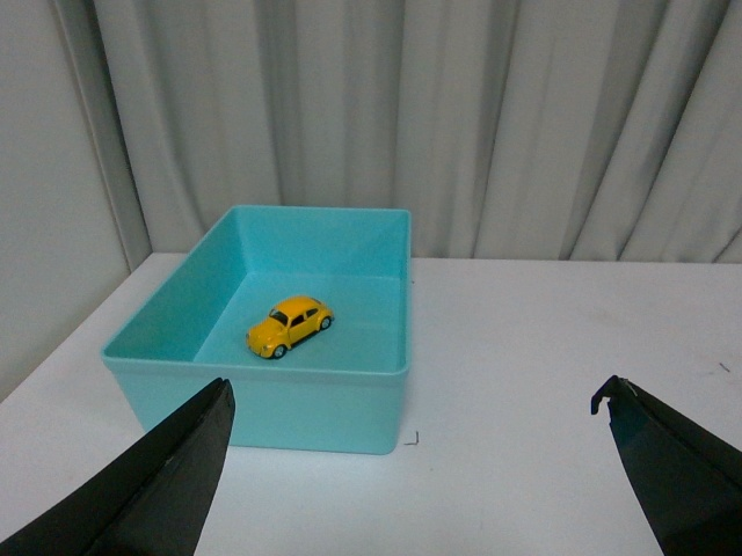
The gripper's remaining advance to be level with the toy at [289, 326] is 32.1 cm.
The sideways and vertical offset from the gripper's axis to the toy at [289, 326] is 9.4 cm to the left and 21.1 cm down.
